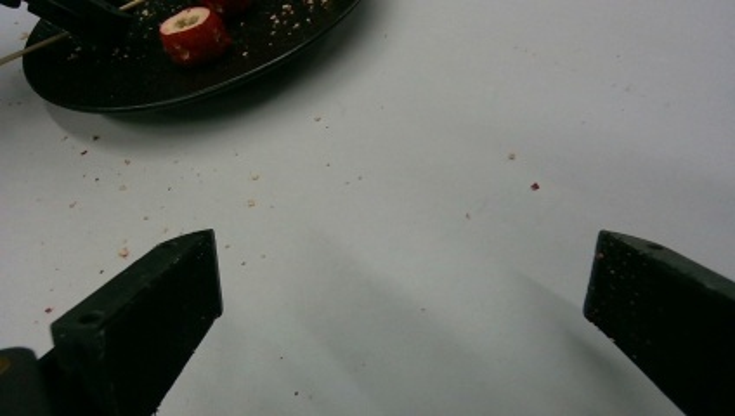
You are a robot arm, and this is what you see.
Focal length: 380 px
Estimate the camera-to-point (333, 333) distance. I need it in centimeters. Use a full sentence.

Relative to the camera, point (333, 333) sits at a depth of 11.6 centimetres.

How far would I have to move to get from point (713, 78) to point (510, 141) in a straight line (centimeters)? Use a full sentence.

The vector from point (713, 78) to point (510, 141) has a length of 8.3 centimetres.

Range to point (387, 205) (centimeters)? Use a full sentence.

The camera is separated from point (387, 205) by 14.0 centimetres.

